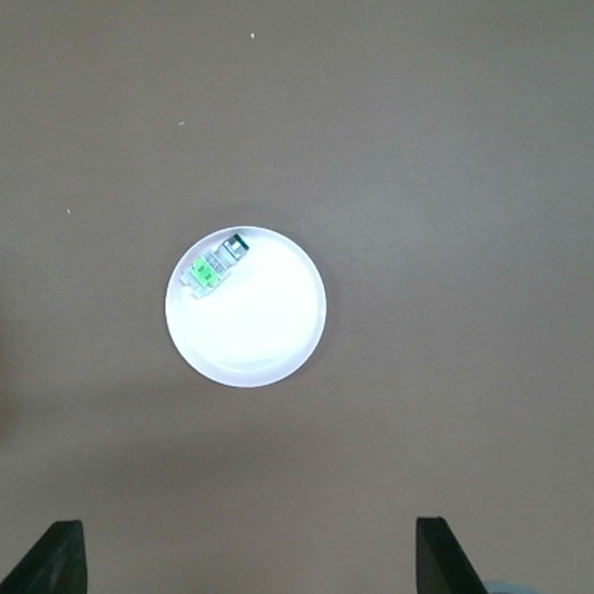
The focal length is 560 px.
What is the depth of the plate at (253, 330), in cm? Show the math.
True size ≈ 18.5 cm
Edge pixels: (246, 227), (246, 387)
Size in pixels = 387 - 227 = 160 px
Distance from the camera = focal length · true size / size in pixels = 560 · 18.5 / 160 = 64.8 cm
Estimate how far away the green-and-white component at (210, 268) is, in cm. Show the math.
True size ≈ 7.9 cm
Edge pixels: (191, 288), (241, 238)
Size in pixels = √((241 - 191)² + (288 - 238)²) = 71 px
Distance from the camera = focal length · true size / size in pixels = 560 · 7.9 / 71 = 62.3 cm
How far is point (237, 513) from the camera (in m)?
0.682
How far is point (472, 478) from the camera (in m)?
0.676
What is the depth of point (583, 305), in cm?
66.0
